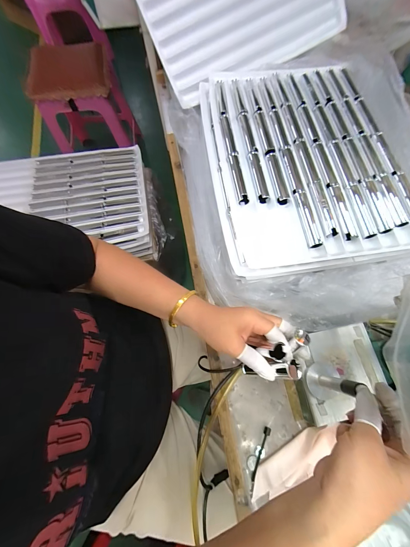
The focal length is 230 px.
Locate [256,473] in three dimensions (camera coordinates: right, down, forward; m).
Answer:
(0.076, 0.288, 0.335)

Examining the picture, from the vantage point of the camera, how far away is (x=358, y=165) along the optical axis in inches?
15.82

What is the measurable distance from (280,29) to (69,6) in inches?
55.94

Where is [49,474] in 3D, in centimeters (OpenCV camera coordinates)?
(-12.4, 16.1, 20.0)

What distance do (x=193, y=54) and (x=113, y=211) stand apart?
0.408 m

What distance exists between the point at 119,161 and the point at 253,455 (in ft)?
2.501

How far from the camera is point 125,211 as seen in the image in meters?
0.625

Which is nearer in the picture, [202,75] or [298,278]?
[298,278]

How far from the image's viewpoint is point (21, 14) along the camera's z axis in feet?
5.555

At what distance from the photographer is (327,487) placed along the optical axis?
18.6cm

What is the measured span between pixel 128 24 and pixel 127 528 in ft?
3.335

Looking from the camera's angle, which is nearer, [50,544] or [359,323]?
[50,544]

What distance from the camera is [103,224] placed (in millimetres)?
618

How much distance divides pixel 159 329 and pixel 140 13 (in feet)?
2.131

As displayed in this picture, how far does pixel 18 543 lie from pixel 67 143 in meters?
1.291

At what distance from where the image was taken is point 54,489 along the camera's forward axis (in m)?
0.198

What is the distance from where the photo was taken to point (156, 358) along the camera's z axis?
0.415 metres

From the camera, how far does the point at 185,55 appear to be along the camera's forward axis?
0.495 metres

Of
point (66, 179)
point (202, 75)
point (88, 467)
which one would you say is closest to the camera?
point (88, 467)

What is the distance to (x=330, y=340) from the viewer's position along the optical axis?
13.76 inches

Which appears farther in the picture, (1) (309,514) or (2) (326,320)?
(2) (326,320)

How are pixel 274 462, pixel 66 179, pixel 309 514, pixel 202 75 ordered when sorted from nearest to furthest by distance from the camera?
pixel 309 514 → pixel 274 462 → pixel 202 75 → pixel 66 179

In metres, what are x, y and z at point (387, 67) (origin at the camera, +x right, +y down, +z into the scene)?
(0.354, -0.398, 0.404)
